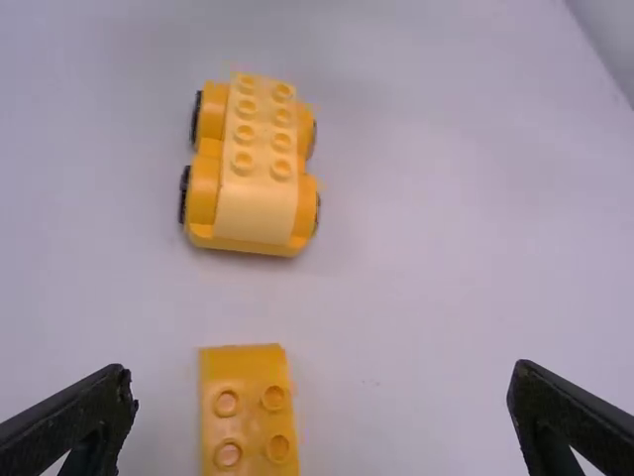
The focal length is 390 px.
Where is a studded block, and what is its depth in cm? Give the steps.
Location: (249, 411)
Edge pixels: (202, 413), (294, 409)
Size in the image = sqrt((294 - 202)^2 + (413 - 409)^2) = 92 px
Actual size ≈ 3.2 cm
Depth = focal length * actual size / size in the image = 390 * 3.2 / 92 = 13.6 cm
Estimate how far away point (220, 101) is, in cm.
18.0
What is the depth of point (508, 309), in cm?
22.2
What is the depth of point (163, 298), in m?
0.162
